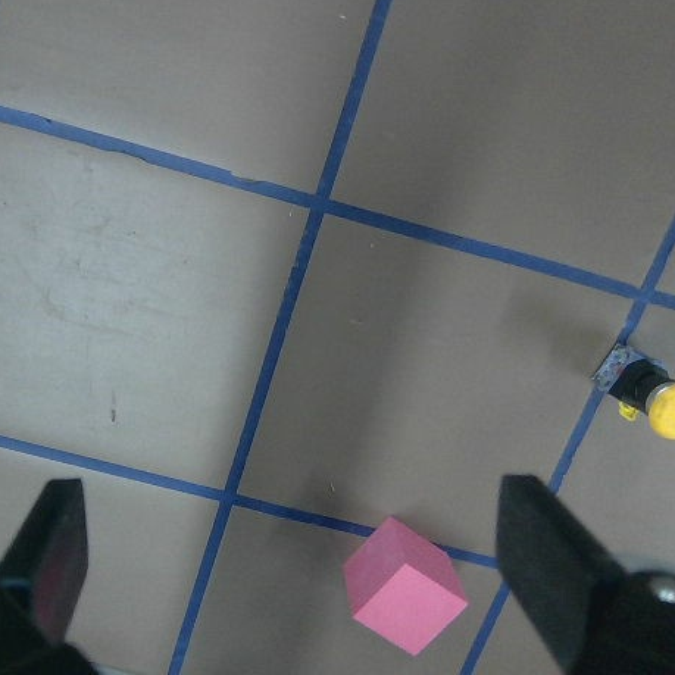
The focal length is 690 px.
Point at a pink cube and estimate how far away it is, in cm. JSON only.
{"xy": [403, 586], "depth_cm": 49.0}
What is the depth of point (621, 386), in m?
0.470
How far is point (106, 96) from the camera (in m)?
0.448
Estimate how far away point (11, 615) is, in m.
0.095
